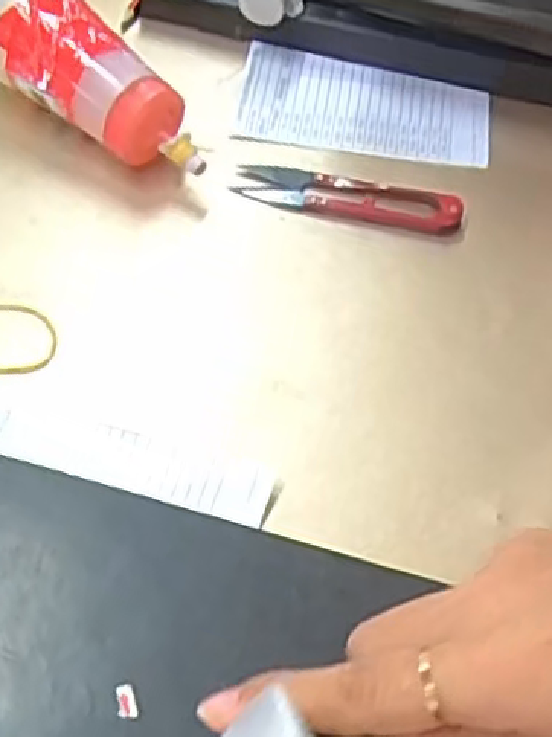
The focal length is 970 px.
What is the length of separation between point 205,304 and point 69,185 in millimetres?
105

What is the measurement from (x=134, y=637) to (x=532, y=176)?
1.080 feet

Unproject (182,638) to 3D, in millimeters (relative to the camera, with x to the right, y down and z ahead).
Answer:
(-33, 96, 342)

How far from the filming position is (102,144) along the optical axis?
0.507 meters

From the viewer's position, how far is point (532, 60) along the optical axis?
54.4 centimetres

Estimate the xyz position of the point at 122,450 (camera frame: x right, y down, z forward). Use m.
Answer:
(-0.065, 0.035, 0.411)

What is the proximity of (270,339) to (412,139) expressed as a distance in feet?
0.536

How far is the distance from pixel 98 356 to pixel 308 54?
0.248 m

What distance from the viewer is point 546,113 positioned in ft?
1.830

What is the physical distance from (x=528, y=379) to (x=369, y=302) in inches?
3.23

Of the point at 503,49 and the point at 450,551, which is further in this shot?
the point at 503,49

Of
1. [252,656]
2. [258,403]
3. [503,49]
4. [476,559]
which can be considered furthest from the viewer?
[503,49]

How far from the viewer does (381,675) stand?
246 millimetres

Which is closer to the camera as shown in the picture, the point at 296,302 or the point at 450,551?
the point at 450,551

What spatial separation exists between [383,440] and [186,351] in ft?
0.326

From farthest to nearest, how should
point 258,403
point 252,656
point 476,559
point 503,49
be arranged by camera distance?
point 503,49 > point 258,403 > point 476,559 > point 252,656

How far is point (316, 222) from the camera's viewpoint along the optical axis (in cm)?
49.8

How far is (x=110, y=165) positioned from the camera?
0.510 meters

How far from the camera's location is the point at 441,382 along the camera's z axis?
0.449 m

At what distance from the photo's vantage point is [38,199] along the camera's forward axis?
0.503m

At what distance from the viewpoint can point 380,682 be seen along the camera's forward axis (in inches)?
9.61

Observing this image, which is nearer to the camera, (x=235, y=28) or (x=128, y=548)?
(x=128, y=548)

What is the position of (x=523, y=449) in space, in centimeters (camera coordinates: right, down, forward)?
(10.8, 3.5, 42.7)
